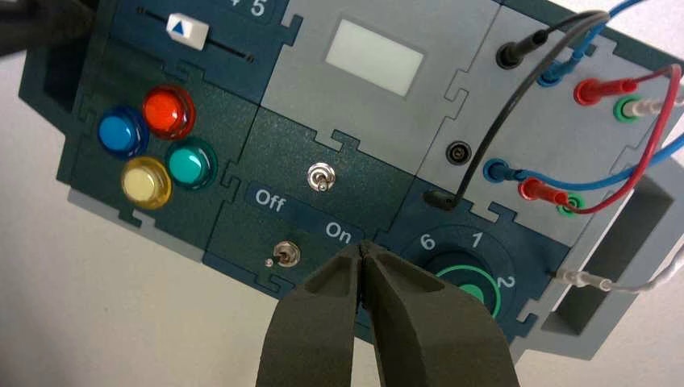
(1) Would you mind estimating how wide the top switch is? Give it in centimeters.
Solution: 1.7 centimetres
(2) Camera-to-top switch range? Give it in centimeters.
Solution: 20.4 centimetres
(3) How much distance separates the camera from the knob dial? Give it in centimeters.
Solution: 18.7 centimetres
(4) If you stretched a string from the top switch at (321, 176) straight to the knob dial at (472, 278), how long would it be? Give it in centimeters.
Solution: 10.2 centimetres
